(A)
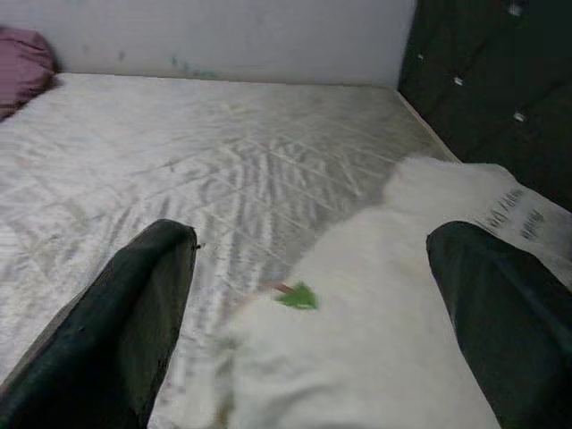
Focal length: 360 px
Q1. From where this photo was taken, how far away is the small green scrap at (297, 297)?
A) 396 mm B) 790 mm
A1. A

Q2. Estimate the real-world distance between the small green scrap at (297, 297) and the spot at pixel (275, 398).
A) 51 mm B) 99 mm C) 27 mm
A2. B

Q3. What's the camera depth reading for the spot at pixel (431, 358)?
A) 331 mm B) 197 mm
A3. A

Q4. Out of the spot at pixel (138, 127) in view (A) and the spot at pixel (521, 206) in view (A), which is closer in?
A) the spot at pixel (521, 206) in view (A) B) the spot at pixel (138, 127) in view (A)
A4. A

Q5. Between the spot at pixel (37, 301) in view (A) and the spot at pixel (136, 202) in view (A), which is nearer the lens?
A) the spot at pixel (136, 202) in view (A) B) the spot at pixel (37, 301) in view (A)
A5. B

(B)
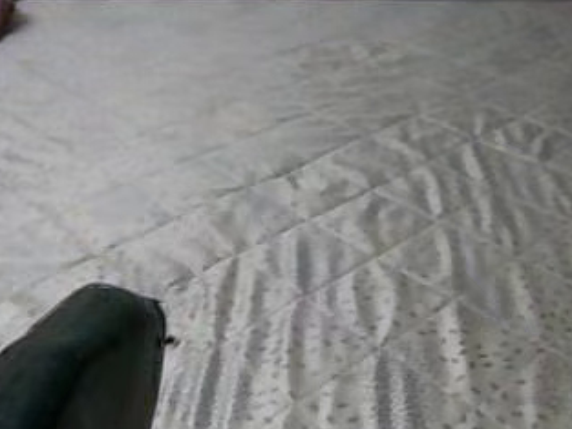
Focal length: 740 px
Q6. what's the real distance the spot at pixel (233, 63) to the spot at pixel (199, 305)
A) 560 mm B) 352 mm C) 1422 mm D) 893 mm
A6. A

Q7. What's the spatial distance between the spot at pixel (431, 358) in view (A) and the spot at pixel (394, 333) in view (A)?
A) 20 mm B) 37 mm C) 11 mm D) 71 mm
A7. B

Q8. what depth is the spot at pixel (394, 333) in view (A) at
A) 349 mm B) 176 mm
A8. A

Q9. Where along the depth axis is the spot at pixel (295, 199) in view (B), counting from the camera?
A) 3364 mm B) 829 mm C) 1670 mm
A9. B

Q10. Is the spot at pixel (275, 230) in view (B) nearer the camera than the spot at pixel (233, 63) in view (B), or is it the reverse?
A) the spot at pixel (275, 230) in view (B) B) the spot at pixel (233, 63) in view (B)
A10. A

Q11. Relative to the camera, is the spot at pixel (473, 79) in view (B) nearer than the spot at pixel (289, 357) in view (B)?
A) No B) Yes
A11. A

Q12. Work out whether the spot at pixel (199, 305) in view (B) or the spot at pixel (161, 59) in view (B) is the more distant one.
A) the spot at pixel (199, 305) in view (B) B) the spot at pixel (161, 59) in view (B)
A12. B

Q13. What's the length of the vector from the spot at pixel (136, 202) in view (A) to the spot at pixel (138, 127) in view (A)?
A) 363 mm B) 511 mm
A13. A

